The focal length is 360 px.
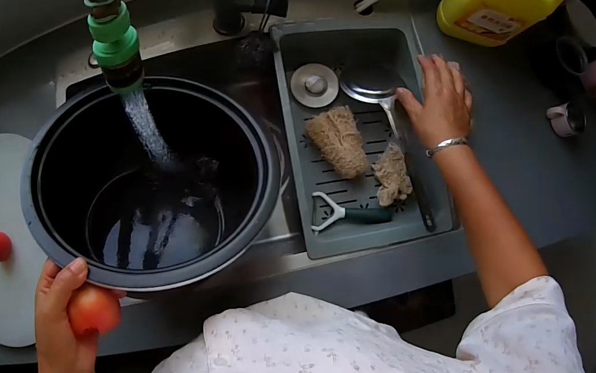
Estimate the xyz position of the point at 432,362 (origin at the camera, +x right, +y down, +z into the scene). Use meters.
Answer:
(0.109, 0.142, 0.250)

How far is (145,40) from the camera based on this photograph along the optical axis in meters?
0.54

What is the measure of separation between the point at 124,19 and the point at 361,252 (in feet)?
1.49

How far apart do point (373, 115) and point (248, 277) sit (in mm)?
367

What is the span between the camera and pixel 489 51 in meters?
0.61

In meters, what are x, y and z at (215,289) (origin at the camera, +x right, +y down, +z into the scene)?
(-0.140, 0.170, 0.574)

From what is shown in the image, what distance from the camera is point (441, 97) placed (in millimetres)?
434

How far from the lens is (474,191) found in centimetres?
38.1

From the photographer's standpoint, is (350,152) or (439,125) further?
(350,152)

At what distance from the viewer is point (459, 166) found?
40.0 centimetres

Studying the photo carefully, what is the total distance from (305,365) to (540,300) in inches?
9.19

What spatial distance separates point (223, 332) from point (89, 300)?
0.434 feet

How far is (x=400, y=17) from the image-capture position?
1.914ft

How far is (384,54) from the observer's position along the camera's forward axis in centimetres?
71.6

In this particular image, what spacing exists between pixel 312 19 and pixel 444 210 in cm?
39.5

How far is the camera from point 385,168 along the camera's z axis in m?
0.62

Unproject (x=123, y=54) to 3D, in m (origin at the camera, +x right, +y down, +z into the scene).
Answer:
(-0.144, -0.112, 0.256)

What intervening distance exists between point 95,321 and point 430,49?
25.75 inches

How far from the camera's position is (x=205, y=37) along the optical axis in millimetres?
540
